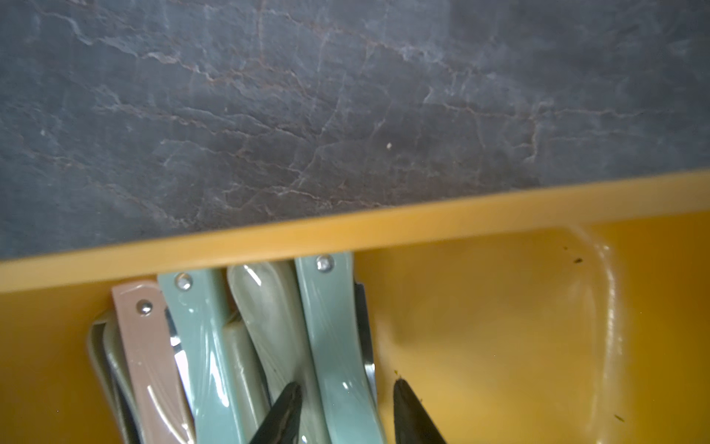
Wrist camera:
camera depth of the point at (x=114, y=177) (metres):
0.112
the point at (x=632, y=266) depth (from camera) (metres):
0.098
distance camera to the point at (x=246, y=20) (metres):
0.099
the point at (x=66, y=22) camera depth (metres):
0.102
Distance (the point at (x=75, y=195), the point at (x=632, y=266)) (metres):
0.239
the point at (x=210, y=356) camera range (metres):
0.098
